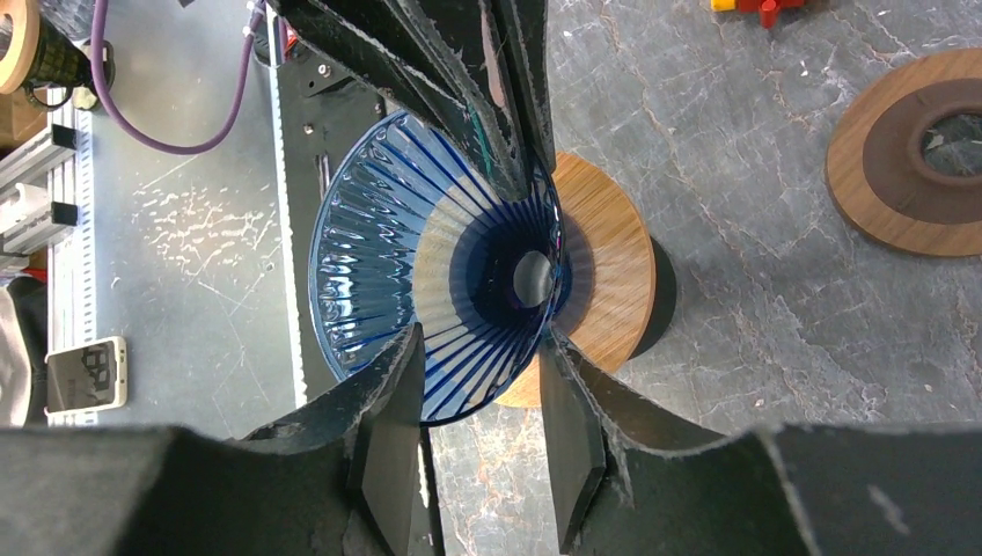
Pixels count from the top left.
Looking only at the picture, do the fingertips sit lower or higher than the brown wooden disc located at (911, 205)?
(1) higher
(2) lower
(2)
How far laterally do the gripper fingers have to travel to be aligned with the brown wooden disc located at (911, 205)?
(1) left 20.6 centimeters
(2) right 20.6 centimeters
(2)
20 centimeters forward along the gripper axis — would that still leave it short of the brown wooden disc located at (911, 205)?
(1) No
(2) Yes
(1)
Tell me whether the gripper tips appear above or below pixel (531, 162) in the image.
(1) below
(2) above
(1)
